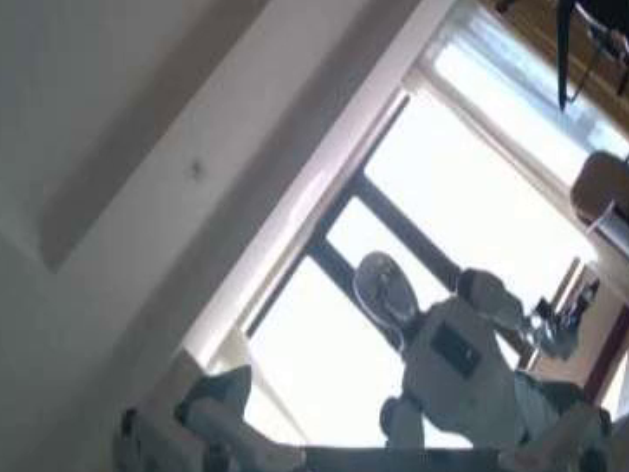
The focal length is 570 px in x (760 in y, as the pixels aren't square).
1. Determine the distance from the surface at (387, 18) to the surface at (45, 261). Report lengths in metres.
2.520
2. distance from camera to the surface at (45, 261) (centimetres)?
246.1
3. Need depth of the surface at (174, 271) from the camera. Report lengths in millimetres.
3415
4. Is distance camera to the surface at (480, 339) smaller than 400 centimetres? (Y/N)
Y
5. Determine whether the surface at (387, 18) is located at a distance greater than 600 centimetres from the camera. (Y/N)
N
